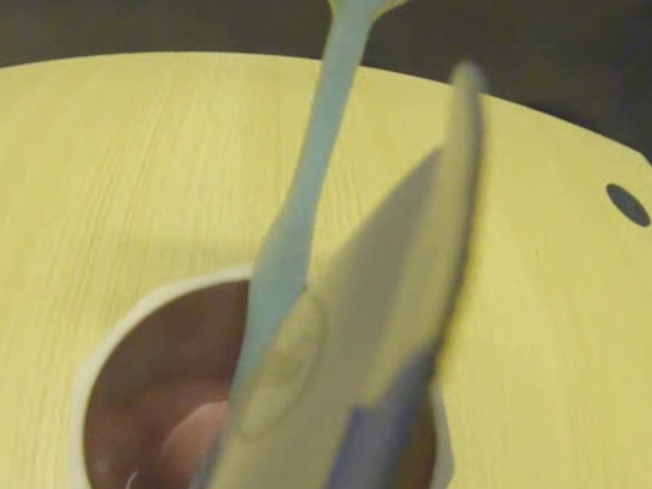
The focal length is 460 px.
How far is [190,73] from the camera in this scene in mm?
358

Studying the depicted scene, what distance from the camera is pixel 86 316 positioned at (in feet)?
0.627

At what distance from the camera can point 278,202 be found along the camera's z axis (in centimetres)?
26.7

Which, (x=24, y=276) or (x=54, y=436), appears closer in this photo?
(x=54, y=436)

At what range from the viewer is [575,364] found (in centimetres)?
23.9

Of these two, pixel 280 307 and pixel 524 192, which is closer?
pixel 280 307

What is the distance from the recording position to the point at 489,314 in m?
0.246

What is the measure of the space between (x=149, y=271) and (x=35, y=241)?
0.073 meters

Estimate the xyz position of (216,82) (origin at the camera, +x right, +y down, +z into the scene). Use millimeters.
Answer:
(-83, -160, 353)

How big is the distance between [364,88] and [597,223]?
9.34 inches

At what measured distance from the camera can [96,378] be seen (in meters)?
0.080

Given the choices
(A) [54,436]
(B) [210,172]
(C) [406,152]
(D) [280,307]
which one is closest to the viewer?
(D) [280,307]

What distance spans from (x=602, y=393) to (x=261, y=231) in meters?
0.235

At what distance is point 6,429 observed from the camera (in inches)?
5.71

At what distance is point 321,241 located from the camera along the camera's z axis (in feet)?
0.839

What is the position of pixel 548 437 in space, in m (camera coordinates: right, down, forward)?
(0.127, 0.106, 0.203)

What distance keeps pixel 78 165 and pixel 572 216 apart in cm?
36.7

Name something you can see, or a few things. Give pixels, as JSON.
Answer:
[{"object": "toothpaste", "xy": [297, 477]}, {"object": "cup", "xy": [130, 405]}, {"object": "toothbrush", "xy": [326, 109]}]
